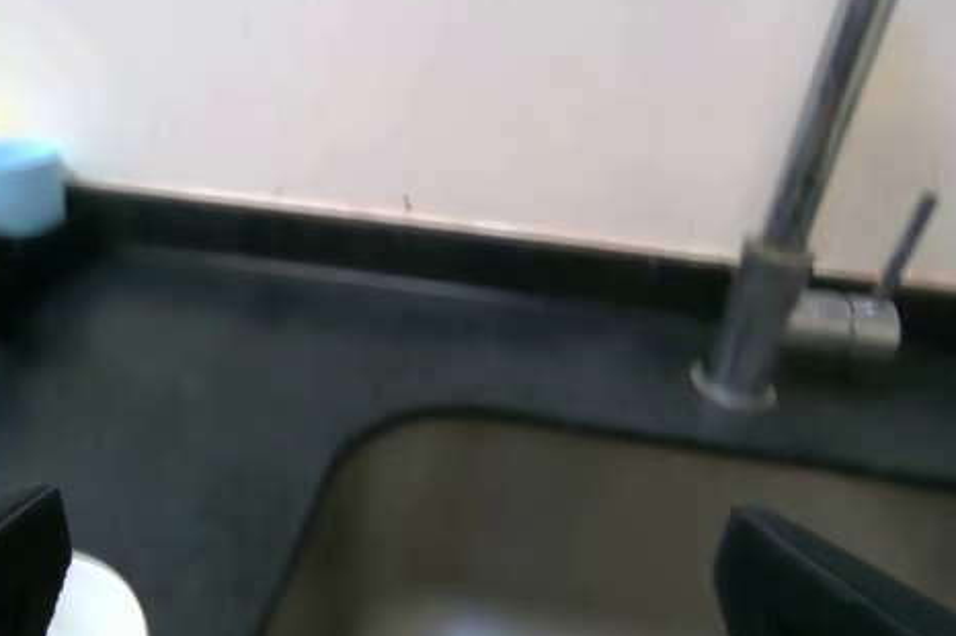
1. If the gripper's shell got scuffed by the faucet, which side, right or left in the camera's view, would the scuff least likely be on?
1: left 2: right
1: left
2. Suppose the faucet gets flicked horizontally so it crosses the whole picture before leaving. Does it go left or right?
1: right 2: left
2: left
